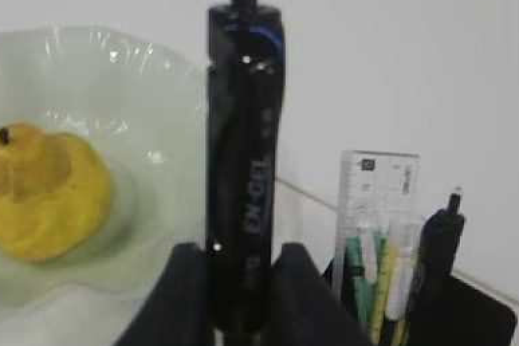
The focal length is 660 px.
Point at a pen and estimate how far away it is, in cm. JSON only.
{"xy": [246, 30], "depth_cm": 9.8}
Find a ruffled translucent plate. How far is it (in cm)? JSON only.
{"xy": [106, 86], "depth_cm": 45.5}
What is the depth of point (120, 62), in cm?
45.2
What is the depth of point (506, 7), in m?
0.61
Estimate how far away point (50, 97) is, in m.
0.45
